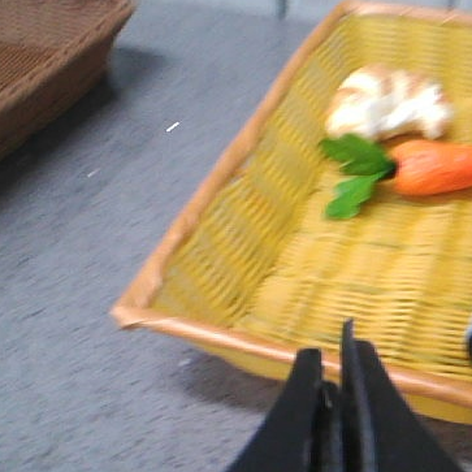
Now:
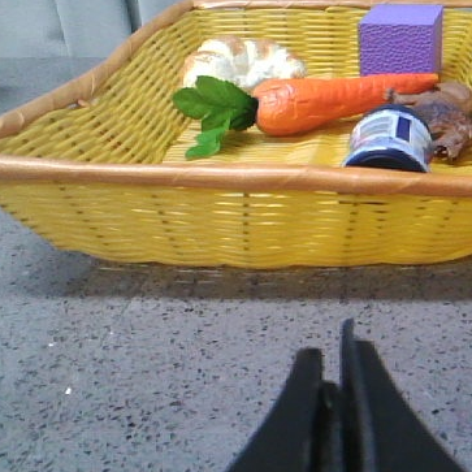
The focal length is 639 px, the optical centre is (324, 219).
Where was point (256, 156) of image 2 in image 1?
[388, 222]
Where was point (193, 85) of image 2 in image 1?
[337, 134]
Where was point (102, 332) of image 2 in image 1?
hidden
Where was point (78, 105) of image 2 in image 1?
[236, 177]
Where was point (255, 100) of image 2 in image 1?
[396, 162]
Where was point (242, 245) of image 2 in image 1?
hidden
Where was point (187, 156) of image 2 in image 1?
[326, 214]
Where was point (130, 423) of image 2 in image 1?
out of view
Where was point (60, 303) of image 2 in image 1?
[213, 412]
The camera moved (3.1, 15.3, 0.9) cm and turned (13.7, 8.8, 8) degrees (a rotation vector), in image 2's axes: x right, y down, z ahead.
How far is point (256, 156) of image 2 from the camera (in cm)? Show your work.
Same point in image 1: (388, 222)
Lens distortion: small
With the camera's turn undone = (388, 222) rotated by (-13.7, -8.8, -8) degrees = (301, 375)
Disparity in y = 375 - 156 = 219 px
Pixels from centre = 375 - 219 = 156 px
Depth = (focal length · move down - pixels from centre · move ahead) / disparity = (639 · 15.3 - 156 · 0.9) / 219 = (9776.7 - 140.4) / 219 = 9636.3 / 219 = 44.0 cm
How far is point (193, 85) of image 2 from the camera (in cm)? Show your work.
Same point in image 1: (337, 134)
Lens distortion: small
With the camera's turn undone = (337, 134) rotated by (-13.7, -8.8, -8) degrees = (237, 293)
Disparity in y = 293 - 85 = 208 px
Pixels from centre = 293 - 219 = 74 px
Depth = (focal length · move down - pixels from centre · move ahead) / disparity = (639 · 15.3 - 74 · 0.9) / 208 = (9776.7 - 66.6) / 208 = 9710.1 / 208 = 46.7 cm
